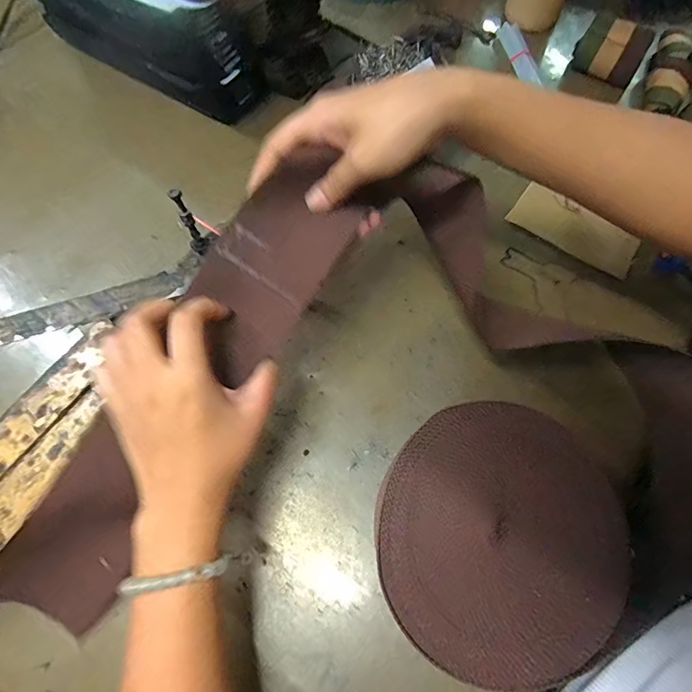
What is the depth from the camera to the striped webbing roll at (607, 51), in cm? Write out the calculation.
Edge pixels: (577, 41), (639, 67)
Real size parallel to the image plane ≈ 8.6 cm
Size in pixels = √((639 − 577)² + (67 − 41)²) = 67 px
Focal length ≈ 440 px
Depth = focal length × real size / size in pixels = 440 × 8.6 / 67 = 56.5 cm
